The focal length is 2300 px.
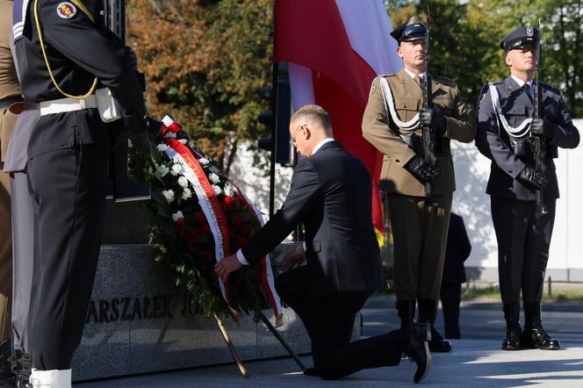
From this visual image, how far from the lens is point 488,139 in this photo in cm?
1598

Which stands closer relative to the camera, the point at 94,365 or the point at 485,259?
the point at 94,365

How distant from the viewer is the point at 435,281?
1490 centimetres

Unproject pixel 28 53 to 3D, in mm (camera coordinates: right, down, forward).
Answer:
(-1110, -595, 9708)

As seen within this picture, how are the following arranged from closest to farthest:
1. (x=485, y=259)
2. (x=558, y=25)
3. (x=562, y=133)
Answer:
(x=562, y=133)
(x=485, y=259)
(x=558, y=25)

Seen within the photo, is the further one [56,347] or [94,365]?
[94,365]

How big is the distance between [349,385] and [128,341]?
1.62 m

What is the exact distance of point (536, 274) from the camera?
638 inches

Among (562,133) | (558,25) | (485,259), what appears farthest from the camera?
(558,25)

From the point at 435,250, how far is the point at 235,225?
160 cm

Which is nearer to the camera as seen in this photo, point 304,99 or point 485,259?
point 304,99

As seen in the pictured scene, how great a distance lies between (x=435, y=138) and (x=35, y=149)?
557 cm

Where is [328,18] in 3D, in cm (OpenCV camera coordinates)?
(30, -142, 1858)

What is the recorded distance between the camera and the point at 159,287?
13.8 m

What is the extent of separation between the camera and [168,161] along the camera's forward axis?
13.9 m

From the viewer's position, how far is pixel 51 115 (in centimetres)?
967

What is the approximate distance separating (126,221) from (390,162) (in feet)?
5.73

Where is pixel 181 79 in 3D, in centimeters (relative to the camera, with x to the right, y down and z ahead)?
(-276, -287, 5768)

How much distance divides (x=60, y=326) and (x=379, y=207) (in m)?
8.38

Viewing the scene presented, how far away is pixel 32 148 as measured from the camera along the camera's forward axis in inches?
380

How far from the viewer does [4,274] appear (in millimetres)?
11403

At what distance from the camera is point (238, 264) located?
12654 millimetres

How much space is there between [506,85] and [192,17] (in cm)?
4062
